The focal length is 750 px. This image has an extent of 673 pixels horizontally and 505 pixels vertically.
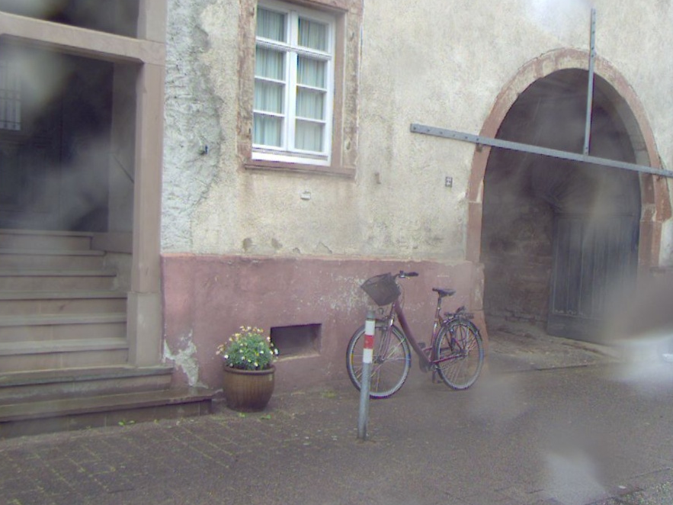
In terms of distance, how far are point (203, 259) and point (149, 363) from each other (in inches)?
37.4

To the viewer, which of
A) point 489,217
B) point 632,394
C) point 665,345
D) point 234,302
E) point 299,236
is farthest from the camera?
point 489,217

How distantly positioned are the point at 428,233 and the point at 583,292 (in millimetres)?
4609

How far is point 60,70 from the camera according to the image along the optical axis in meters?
7.47

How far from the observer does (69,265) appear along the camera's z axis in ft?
22.3

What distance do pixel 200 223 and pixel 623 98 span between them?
266 inches

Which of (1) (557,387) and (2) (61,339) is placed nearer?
(2) (61,339)

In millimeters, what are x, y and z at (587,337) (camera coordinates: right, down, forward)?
(3832, 1247, 11516)

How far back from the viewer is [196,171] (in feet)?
21.0

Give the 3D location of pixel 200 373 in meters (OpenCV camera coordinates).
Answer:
(-1.16, 0.99, 6.38)

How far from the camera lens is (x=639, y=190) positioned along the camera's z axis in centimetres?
1094

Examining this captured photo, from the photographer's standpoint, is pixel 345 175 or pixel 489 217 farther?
pixel 489 217

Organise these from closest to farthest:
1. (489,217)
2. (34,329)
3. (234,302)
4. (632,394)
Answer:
(34,329)
(234,302)
(632,394)
(489,217)

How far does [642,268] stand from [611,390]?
352 cm

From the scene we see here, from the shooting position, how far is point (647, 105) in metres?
10.7

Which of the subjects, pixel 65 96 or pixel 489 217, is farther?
pixel 489 217

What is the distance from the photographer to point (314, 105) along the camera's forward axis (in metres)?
7.52

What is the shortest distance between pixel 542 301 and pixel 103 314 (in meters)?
8.15

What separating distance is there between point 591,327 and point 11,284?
8.47 meters

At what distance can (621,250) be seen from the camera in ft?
36.8

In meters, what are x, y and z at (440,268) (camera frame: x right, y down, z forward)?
(1.13, 0.17, 8.13)

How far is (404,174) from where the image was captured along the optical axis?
7.86 m

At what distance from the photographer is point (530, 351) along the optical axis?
33.7ft
